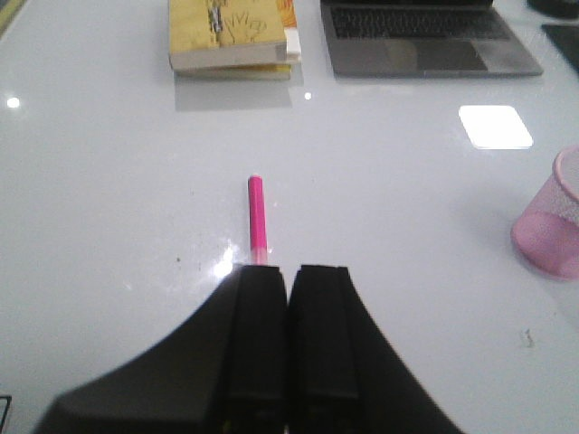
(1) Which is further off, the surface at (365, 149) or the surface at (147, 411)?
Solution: The surface at (365, 149).
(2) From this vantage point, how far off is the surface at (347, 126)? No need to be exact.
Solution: 553 millimetres.
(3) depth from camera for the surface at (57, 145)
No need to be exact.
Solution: 509 millimetres.
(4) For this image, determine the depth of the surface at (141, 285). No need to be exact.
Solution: 396 millimetres.
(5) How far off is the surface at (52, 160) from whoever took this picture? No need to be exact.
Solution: 493 millimetres.
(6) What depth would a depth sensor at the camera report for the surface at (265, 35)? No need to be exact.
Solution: 556 millimetres.
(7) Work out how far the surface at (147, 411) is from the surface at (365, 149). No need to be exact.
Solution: 484 millimetres.
